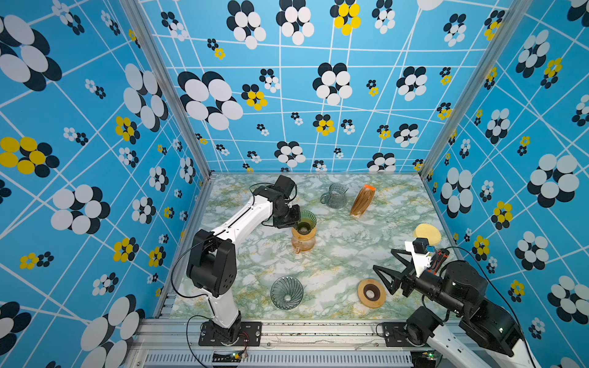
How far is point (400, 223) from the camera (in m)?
1.03
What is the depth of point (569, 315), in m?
0.58
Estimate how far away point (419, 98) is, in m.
0.95
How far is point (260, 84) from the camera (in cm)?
90.5
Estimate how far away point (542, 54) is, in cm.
64.8
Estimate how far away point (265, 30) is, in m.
0.78
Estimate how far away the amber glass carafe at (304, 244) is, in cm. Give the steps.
Endpoints: (292, 244), (315, 244)
Real size: about 9.8 cm
Apparent size = 315 - 292 = 23 px
Focal length: about 230 px
Depth = focal length * real size / apparent size = 230 * 9.8 / 23 = 98.0 cm
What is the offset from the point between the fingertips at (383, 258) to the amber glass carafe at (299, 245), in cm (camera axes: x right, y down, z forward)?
-24.4, 3.6, 31.2
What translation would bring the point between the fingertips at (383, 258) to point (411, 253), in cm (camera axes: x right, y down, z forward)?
3.5, -4.0, -9.6
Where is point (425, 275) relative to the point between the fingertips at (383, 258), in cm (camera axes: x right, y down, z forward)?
7.1, 1.4, -9.3
